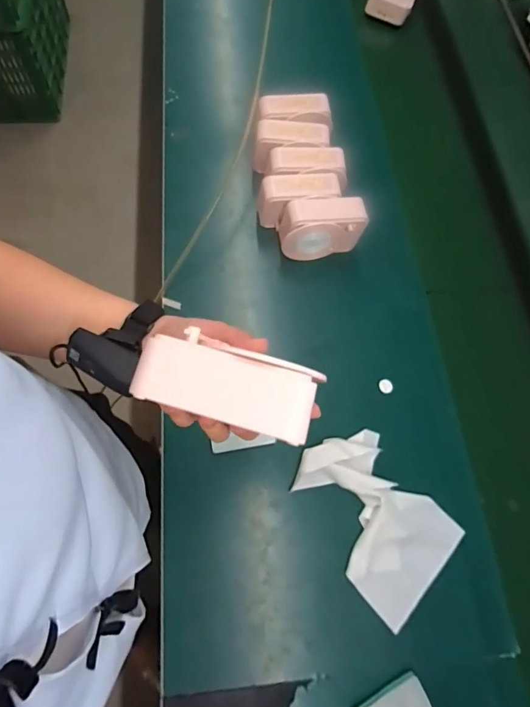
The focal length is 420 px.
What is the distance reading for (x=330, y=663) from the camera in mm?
591

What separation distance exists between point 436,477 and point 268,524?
251 millimetres

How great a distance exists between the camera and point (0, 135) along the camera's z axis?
5.017 feet

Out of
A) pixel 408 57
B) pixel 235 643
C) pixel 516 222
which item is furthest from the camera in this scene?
pixel 516 222

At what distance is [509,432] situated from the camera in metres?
0.69

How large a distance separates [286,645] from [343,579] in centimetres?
10.2

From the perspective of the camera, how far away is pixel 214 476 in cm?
62.6

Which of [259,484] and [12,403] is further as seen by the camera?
[259,484]

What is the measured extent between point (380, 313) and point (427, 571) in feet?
1.20

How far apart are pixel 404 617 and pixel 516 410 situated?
33.7cm

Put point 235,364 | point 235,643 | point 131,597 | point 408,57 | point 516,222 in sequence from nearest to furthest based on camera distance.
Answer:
point 235,364 → point 131,597 → point 235,643 → point 408,57 → point 516,222

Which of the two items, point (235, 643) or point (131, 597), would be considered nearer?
point (131, 597)

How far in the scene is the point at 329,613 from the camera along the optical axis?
1.967 feet

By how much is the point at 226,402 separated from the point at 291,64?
1.01 metres

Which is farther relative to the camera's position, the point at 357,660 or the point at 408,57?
the point at 408,57

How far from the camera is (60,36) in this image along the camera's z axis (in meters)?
1.39

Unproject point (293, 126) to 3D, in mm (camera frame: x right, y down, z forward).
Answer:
(47, -391, 654)

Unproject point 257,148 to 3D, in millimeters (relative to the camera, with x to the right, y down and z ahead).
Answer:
(-15, -359, 667)

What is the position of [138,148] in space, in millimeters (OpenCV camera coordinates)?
(-517, -852, 1559)

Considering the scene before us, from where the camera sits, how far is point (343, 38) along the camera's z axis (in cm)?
91.0

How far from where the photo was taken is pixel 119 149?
156.6 cm

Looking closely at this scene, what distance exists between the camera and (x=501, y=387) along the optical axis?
0.71 m

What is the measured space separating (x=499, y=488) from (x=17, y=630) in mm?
639
